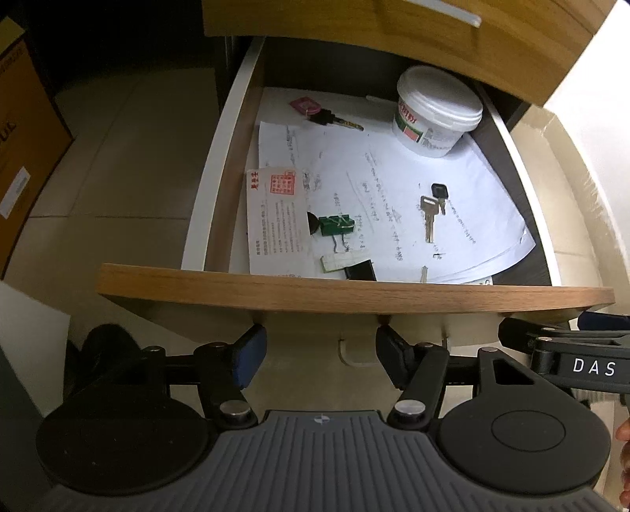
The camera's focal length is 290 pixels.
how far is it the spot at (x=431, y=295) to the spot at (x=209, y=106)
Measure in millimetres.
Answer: About 696 millimeters
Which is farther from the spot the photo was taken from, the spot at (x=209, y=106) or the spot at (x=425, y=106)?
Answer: The spot at (x=209, y=106)
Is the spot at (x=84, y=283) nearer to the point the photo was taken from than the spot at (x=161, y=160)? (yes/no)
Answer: Yes
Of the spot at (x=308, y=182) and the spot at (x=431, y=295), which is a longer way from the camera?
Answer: The spot at (x=308, y=182)
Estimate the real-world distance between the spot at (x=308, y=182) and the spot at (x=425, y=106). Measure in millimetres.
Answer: About 168 millimeters
